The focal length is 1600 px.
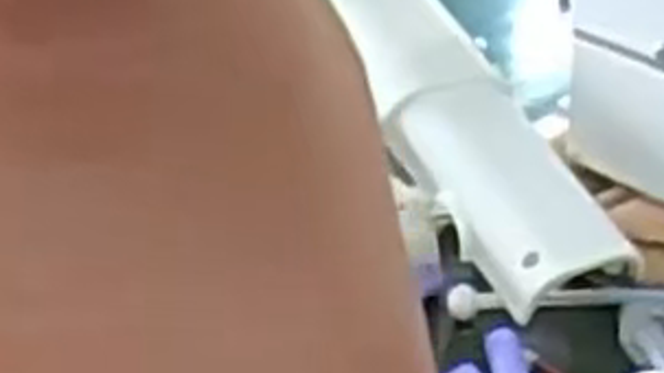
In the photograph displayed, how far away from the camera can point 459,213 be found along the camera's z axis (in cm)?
66.9

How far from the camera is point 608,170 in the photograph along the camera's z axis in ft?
2.393

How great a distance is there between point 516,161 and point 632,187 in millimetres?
80

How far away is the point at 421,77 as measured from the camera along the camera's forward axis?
704 mm

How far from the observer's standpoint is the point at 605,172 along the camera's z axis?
0.731 meters

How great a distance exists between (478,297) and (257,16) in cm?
59.8

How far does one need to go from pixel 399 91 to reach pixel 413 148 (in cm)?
3.0

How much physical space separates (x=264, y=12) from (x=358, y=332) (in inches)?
0.68

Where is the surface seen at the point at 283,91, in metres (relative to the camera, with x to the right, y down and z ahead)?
(-0.002, -0.005, 0.077)

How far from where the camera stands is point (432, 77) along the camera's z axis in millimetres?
705

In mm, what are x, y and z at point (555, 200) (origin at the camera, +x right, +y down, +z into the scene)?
(93, 6, 662)

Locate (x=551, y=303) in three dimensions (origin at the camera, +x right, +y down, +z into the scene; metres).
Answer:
(0.089, 0.048, 0.650)

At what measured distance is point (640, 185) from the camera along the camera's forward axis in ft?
2.362

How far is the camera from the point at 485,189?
0.661 m

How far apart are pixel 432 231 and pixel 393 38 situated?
89 millimetres

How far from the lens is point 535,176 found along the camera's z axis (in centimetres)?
66.8

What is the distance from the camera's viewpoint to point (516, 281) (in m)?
0.640
